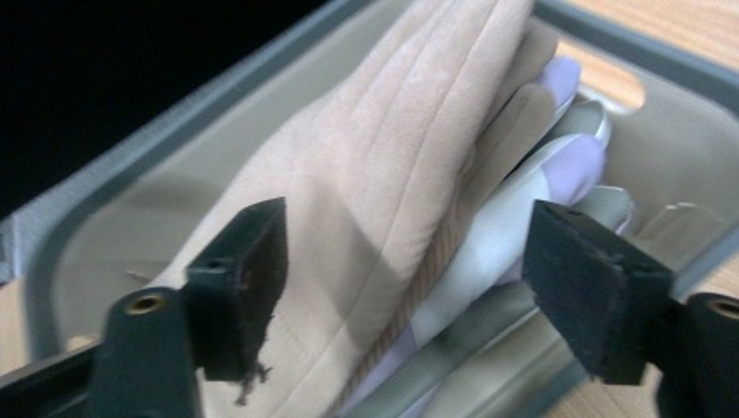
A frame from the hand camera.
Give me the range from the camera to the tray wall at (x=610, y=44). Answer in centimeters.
14.6 centimeters

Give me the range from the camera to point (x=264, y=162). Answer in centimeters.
15.5 centimeters

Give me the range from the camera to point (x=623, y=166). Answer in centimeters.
17.7 centimeters

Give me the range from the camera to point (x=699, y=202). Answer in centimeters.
14.6 centimeters

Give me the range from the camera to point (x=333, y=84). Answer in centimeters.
22.0 centimeters

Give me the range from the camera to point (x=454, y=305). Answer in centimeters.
13.1 centimeters

